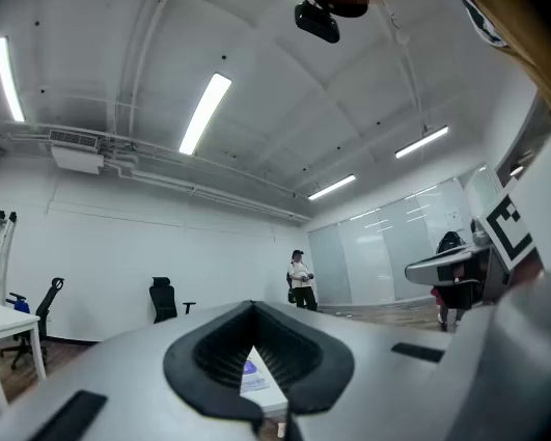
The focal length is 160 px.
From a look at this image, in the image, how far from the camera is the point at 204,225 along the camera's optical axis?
300.5 centimetres

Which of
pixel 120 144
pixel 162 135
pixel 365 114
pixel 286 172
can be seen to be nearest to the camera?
pixel 120 144

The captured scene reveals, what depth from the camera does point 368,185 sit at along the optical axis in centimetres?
419.0

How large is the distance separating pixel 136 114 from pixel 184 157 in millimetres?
1134

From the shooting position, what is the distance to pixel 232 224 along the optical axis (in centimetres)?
354.8

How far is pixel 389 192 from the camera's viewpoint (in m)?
3.77

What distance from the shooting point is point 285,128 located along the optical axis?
9.208ft

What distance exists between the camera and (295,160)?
386.6 cm

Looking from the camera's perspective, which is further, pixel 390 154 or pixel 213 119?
pixel 390 154

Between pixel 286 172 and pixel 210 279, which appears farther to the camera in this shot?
pixel 286 172

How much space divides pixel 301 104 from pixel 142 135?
9.408 feet

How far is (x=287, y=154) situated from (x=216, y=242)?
2.62m

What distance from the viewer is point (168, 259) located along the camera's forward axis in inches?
89.34

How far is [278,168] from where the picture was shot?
409.8cm

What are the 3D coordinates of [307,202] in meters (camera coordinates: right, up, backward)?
(1.123, 0.614, -5.462)

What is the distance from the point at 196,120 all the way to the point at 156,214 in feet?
6.08

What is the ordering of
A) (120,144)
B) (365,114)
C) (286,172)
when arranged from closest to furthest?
(120,144), (365,114), (286,172)

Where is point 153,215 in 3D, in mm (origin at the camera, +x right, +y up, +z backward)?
(-2170, 115, -2289)

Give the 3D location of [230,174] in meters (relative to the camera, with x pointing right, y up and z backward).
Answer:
(-0.944, 0.999, -3.222)

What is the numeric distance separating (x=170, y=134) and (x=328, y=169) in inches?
142.24

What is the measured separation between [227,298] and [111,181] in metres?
3.18

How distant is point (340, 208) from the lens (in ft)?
15.34

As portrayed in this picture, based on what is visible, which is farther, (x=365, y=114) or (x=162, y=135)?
(x=365, y=114)
